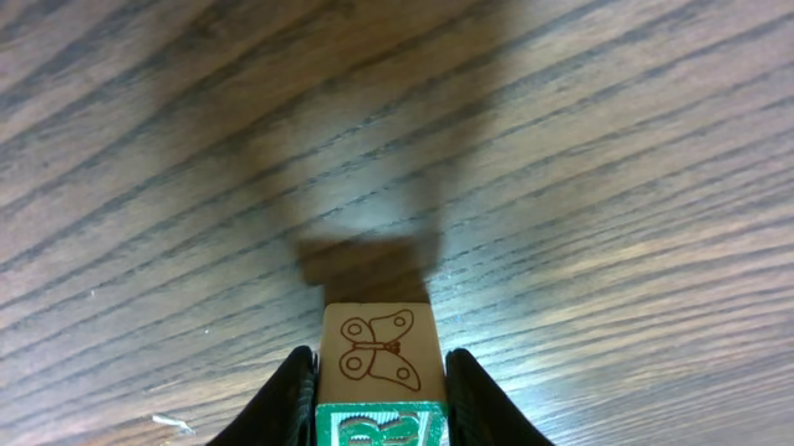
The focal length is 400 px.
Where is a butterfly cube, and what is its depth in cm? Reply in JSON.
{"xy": [381, 397], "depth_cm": 8.5}
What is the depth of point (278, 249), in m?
0.100
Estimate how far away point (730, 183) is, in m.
0.098
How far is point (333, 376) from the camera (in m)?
0.089
